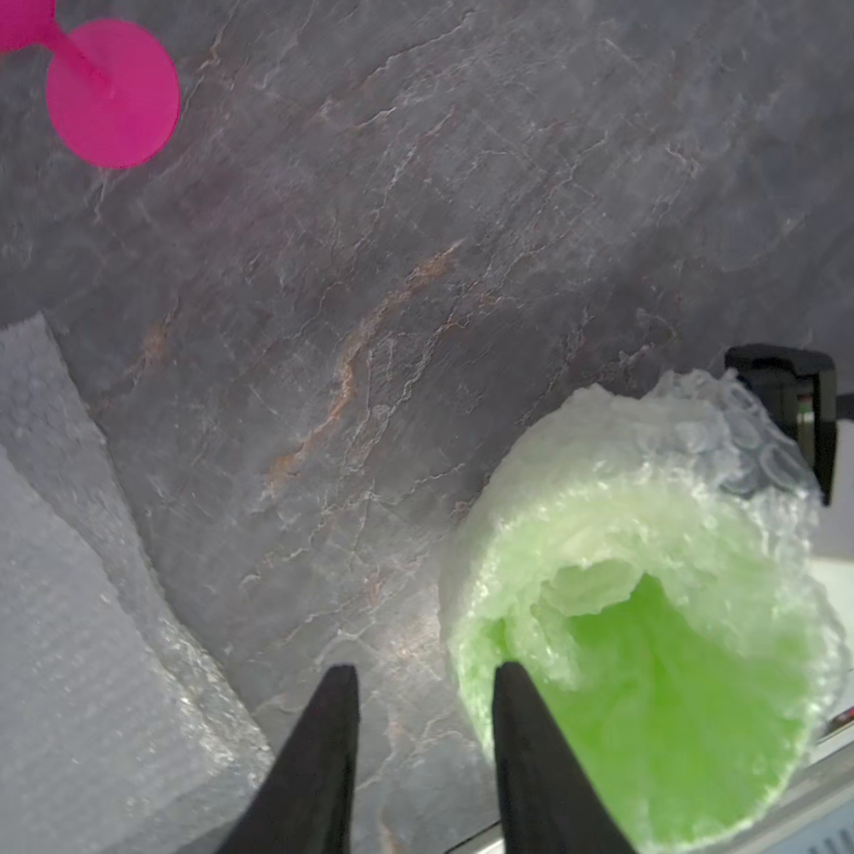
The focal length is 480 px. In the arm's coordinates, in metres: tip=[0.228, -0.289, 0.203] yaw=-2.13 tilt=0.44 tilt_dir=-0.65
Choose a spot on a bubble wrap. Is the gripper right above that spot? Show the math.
Bubble wrap: at (606, 496)
Going straight down, the gripper lands at: (401, 502)
Offset right in the image: about 0.046 m
Offset up in the image: about 0.034 m
Image right, in the arm's axes = (cos(yaw), sin(yaw)) = (cos(-2.13), sin(-2.13)) = (-0.531, -0.848)
Image up, in the arm's axes = (-sin(yaw), cos(yaw)) = (0.848, -0.531)
Move = offset right * image right + offset up * image up = 0.046 * (-0.531, -0.848) + 0.034 * (0.848, -0.531) = (0.004, -0.057) m
New position = tip + move = (0.228, -0.289) + (0.004, -0.057) = (0.232, -0.346) m
Distance to move = sqrt(0.004^2 + (-0.057)^2) = 0.057 m
Lined up (within 0.02 m)? 0.057 >= 0.02, so no
